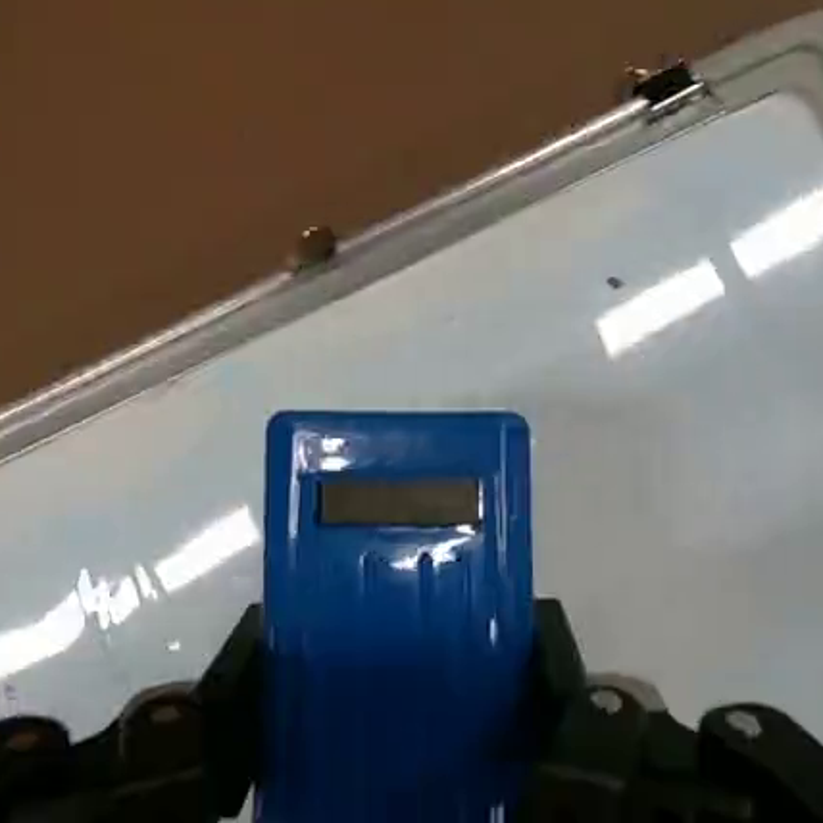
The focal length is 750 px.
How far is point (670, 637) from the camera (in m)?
0.21
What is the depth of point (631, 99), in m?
0.23
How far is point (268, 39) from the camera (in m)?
0.26
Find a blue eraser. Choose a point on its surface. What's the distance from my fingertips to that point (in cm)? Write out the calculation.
Where the fingertips would meet: at (409, 625), depth ~ 15.6 cm
Blue eraser: at (395, 595), depth ~ 13.0 cm
Ahead = object depth - fingertip depth = 13.0 - 15.6 = -2.6 cm
Right of the fingertips ~ -0.1 cm
Down from the fingertips ~ -1.4 cm
Straight-line distance = sqrt(ahead**2 + right**2 + down**2) = sqrt((-2.6)**2 + (-0.1)**2 + (-1.4)**2) = 3.0 cm
